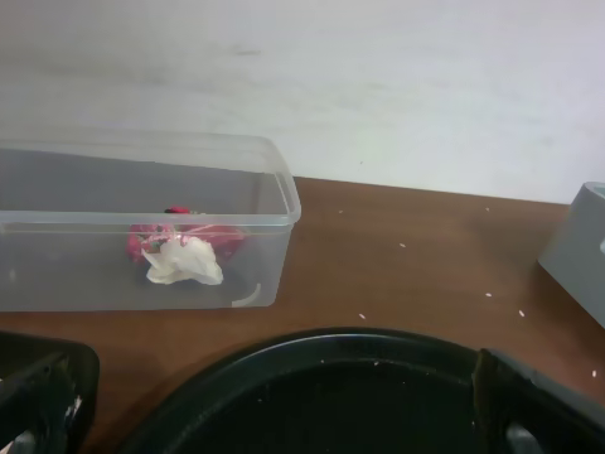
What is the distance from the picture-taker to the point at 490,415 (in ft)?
0.299

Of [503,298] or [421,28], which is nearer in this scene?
[503,298]

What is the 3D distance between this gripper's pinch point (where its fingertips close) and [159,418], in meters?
0.183

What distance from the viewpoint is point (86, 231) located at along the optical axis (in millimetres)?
275

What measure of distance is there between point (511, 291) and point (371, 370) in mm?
213

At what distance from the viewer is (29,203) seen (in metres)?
0.428

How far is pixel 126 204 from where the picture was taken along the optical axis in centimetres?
45.3

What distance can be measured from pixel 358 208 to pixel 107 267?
1.139 feet

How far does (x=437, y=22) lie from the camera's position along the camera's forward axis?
1.732 feet

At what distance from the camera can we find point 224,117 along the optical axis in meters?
0.572

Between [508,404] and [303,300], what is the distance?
30.1 cm

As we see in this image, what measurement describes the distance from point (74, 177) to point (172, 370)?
25.5cm

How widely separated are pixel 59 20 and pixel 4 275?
0.364m

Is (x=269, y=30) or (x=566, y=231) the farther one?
(x=269, y=30)

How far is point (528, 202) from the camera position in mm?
666

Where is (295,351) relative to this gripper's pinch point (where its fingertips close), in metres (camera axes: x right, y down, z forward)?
(0.001, 0.060, 0.216)

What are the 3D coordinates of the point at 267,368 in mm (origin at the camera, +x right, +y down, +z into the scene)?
(-26, 104, 299)

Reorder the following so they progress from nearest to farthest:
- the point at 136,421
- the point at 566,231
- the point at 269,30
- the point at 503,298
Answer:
the point at 136,421 < the point at 503,298 < the point at 566,231 < the point at 269,30

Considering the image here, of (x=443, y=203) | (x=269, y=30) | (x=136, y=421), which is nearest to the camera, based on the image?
(x=136, y=421)

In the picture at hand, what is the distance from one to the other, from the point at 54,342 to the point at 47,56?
16.89 inches

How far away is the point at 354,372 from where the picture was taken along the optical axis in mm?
314

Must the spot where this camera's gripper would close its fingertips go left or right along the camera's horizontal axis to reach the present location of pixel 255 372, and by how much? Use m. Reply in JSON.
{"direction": "left", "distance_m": 0.027}

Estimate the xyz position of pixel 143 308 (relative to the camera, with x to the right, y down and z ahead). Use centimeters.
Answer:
(-13.3, 6.8, 33.3)

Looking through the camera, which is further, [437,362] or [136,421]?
[437,362]

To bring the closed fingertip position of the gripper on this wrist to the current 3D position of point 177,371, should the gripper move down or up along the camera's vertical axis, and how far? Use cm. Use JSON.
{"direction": "down", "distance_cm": 7.2}

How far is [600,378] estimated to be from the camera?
0.355 meters

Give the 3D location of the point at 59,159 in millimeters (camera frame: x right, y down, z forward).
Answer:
(-256, -71, 414)
